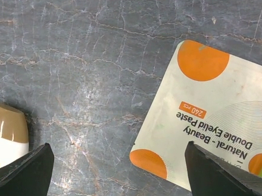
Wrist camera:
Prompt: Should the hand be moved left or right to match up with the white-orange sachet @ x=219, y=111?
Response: right

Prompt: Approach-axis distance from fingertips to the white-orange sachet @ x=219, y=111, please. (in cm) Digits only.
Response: 5

